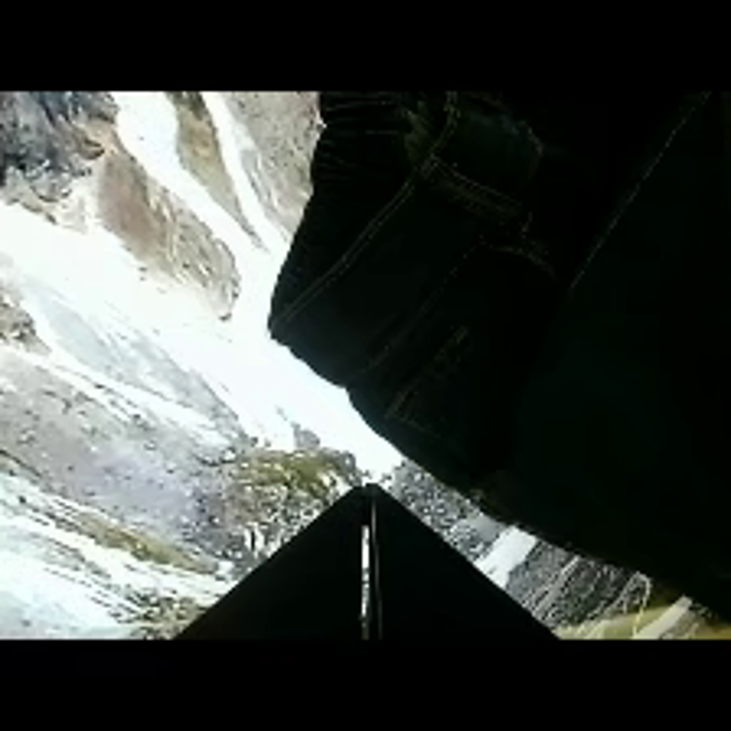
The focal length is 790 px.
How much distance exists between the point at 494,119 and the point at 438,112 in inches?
0.94

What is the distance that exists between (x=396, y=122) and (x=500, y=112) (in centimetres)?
4.6

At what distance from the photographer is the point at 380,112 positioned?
312 mm

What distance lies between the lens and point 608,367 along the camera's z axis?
318 millimetres

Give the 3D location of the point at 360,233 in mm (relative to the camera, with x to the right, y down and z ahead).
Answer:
(7, -58, 312)

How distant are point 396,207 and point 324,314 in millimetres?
52

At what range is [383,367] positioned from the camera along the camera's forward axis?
327 millimetres

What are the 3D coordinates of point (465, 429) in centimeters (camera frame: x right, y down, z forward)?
(5.2, 2.2, 33.8)

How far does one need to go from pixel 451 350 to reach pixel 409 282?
0.113 feet

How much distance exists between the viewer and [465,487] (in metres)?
0.350

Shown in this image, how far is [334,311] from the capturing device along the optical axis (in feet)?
1.047

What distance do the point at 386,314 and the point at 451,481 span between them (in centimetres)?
8.4

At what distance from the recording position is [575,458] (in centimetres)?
32.8

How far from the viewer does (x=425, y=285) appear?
31.7 cm

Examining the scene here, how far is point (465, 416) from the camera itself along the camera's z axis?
13.22 inches

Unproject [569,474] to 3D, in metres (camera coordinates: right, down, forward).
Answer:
(0.095, 0.040, 0.331)

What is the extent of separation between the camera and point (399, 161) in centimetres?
31.2

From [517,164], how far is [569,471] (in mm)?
129
